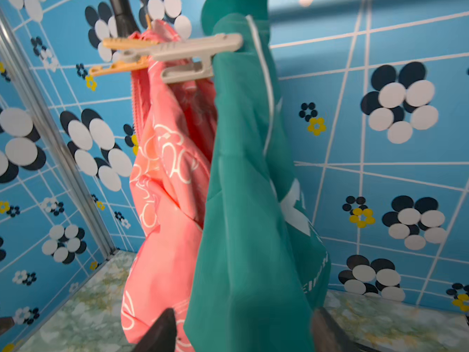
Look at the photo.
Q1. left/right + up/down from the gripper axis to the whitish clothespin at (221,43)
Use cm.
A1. Move 2.0 centimeters left and 10.0 centimeters up.

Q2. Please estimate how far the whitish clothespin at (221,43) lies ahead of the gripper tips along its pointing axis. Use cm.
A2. Something like 15.5 centimeters.

